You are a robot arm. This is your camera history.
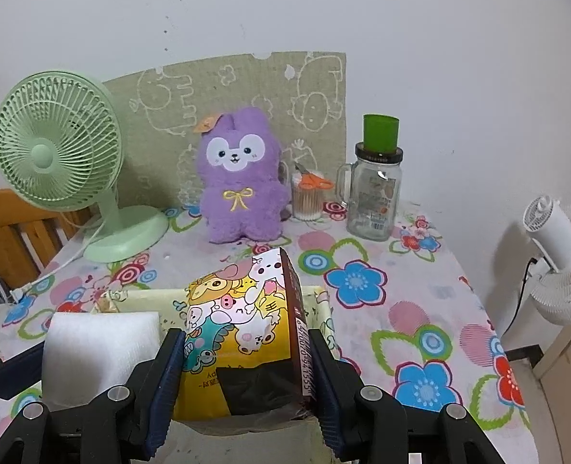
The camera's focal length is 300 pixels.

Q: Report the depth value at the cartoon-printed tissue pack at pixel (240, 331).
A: 10.3 centimetres
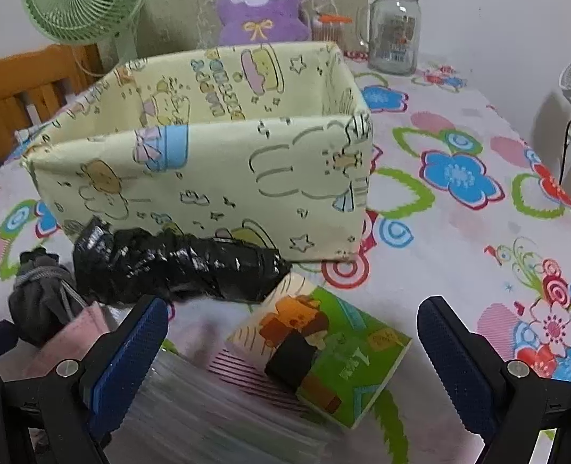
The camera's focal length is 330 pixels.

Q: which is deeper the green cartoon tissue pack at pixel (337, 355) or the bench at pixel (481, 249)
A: the bench
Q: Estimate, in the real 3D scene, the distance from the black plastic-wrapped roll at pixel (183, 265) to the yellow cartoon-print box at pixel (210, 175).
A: 4.6 centimetres
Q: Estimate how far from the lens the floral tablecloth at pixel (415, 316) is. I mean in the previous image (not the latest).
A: 32.2 centimetres
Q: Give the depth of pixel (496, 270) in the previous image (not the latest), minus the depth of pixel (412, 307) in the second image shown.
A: 48.8 centimetres
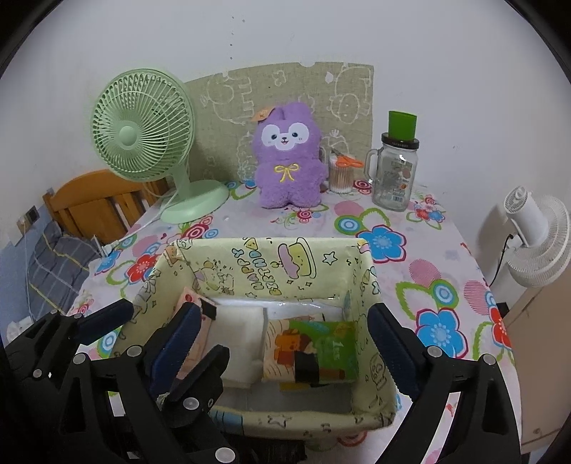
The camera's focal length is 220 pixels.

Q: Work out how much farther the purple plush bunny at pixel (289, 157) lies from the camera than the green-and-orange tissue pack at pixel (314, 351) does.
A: 22.5 centimetres
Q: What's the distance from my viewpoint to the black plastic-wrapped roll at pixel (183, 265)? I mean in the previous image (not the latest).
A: 15.4 centimetres
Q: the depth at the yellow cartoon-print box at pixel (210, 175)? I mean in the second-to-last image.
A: 14.8 centimetres
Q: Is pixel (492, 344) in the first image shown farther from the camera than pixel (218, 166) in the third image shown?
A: no
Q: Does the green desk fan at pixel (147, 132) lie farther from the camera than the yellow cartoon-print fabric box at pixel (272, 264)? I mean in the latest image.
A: yes
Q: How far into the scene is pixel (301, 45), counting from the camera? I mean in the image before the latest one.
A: 23.8 centimetres
